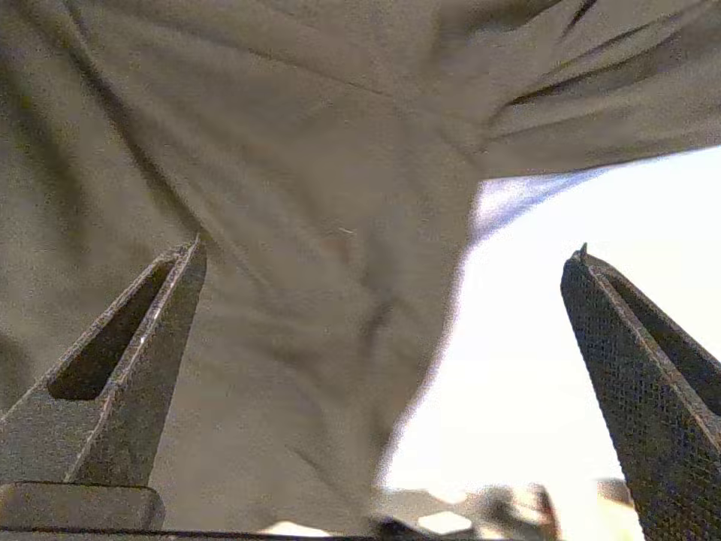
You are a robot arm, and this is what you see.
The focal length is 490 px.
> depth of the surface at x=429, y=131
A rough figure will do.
About 19 centimeters.
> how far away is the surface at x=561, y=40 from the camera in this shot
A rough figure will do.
I'd say 19 centimeters.
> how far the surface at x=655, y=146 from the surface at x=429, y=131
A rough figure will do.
10 centimeters or so.
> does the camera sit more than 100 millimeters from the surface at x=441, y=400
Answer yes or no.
yes
